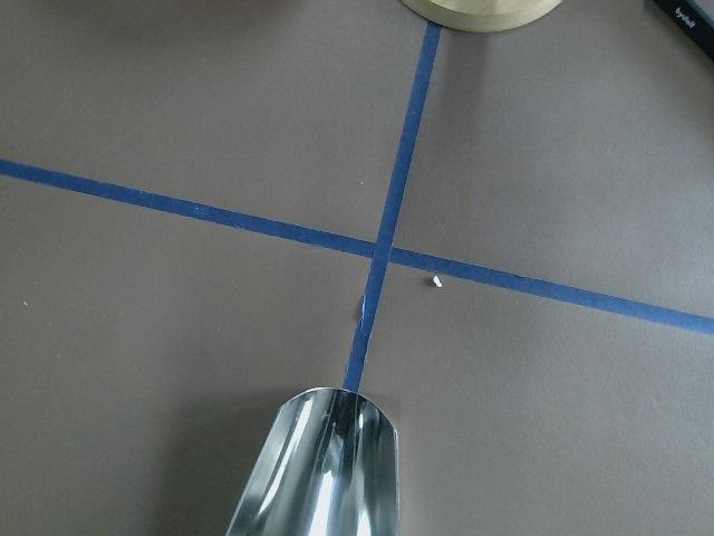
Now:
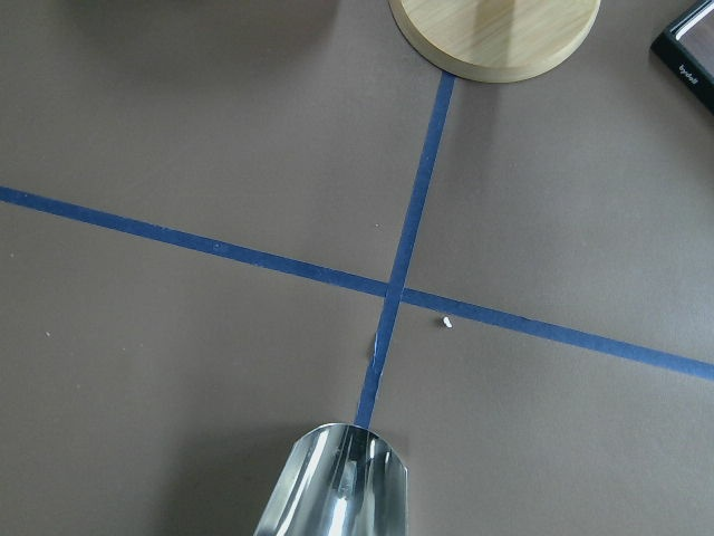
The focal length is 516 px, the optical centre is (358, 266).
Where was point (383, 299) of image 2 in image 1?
[370, 260]
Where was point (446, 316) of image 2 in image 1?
[436, 276]
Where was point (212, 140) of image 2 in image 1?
[189, 99]
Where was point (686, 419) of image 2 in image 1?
[686, 375]
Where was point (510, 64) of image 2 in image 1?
[498, 11]
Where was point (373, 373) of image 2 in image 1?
[361, 336]
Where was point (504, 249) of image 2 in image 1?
[495, 205]
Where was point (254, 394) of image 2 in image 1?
[240, 360]
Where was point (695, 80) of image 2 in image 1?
[692, 24]
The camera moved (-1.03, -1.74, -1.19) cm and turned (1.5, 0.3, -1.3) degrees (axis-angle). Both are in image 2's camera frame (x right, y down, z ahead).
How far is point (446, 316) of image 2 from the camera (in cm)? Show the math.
In image 1: (436, 276)
Lens distortion: small
Without the rotation = (436, 276) rotated by (-1.5, -0.3, 1.3) degrees = (433, 291)
Disparity in y = 291 − 316 = -25 px
Pixels from centre = 291 − 266 = 25 px
Depth = (focal length × move down − pixels from centre × move ahead) / disparity = (516 × (-1.74) − 25 × (-1.19)) / (-25) = (-897.84 − (-29.75)) / (-25) = -868.09 / (-25) = 34.7 cm
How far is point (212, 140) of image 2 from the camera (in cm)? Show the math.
In image 1: (189, 99)
Lens distortion: small
Without the rotation = (189, 99) rotated by (-1.5, -0.3, 1.3) degrees = (191, 110)
Disparity in y = 110 − 140 = -30 px
Pixels from centre = 110 − 266 = -156 px
Depth = (focal length × move down − pixels from centre × move ahead) / disparity = (516 × (-1.74) − (-156) × (-1.19)) / (-30) = (-897.84 − 185.64) / (-30) = -1083.48 / (-30) = 36.1 cm
